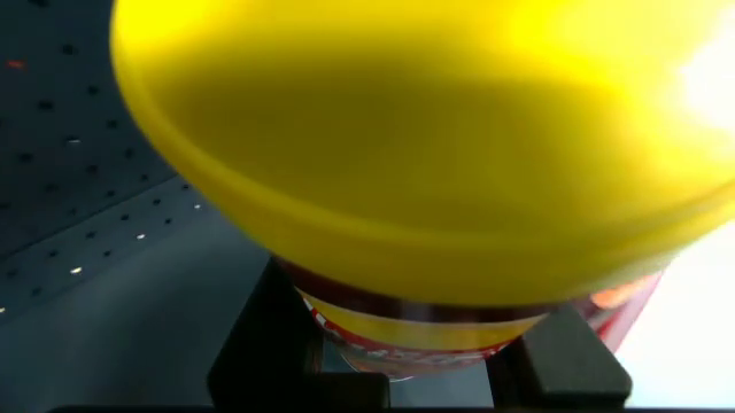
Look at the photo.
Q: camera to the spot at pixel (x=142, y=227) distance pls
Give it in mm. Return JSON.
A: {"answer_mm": 303}
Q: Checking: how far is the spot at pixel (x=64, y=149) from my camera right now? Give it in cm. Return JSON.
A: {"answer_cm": 24.0}
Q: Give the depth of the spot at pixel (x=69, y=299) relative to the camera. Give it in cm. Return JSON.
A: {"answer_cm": 28.2}
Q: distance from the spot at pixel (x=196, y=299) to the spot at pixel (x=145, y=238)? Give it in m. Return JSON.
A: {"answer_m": 0.078}
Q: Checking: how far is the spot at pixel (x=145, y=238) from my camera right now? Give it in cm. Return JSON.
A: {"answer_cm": 30.8}
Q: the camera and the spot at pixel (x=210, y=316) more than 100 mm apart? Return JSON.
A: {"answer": true}
